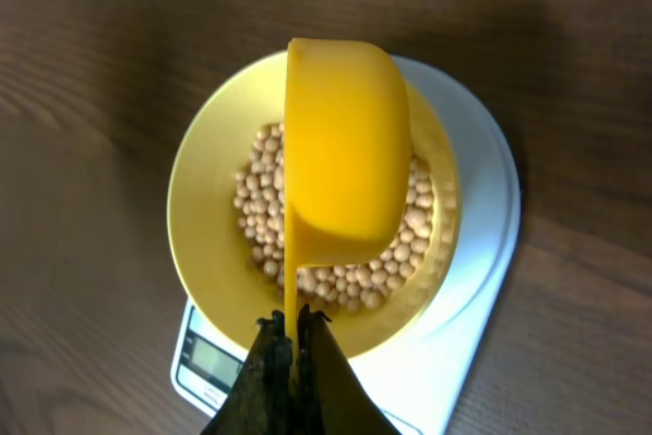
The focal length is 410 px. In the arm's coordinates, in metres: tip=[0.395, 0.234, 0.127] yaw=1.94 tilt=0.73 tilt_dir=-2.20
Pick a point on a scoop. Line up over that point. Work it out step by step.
Scoop: at (349, 143)
Going straight down, the gripper lands at: (361, 325)
Offset right in the picture ≈ 0.018 m (measured parallel to the ground, though from here the point appears left of the landing spot)
Offset up in the picture ≈ 0.049 m
Picture right, in the arm's axes = (cos(yaw), sin(yaw)) = (cos(1.94), sin(1.94)) = (-0.361, 0.933)
Picture up, in the arm's axes = (-sin(yaw), cos(yaw)) = (-0.933, -0.361)
Move = offset right × picture right + offset up × picture up = 0.018 × (-0.361, 0.933) + 0.049 × (-0.933, -0.361) = (-0.052, -0.001) m
New position = tip + move = (0.395, 0.234) + (-0.052, -0.001) = (0.343, 0.233) m
Length of the move = √((-0.052)² + (-0.001)²) = 0.052 m
Lined up to begin with (within 0.02 m)? 0.052 ≥ 0.02, so no
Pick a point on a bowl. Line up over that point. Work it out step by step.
Bowl: at (230, 291)
Going straight down, the gripper lands at: (361, 325)
Offset right in the picture ≈ -0.058 m
Offset up in the picture ≈ 0.012 m
Picture right, in the arm's axes = (cos(yaw), sin(yaw)) = (cos(1.94), sin(1.94)) = (-0.361, 0.933)
Picture up, in the arm's axes = (-sin(yaw), cos(yaw)) = (-0.933, -0.361)
Move = offset right × picture right + offset up × picture up = -0.058 × (-0.361, 0.933) + 0.012 × (-0.933, -0.361) = (0.010, -0.058) m
New position = tip + move = (0.395, 0.234) + (0.010, -0.058) = (0.405, 0.176) m
Length of the move = √(0.010² + (-0.058)²) = 0.059 m
Lined up to begin with (within 0.02 m)? 0.059 ≥ 0.02, so no
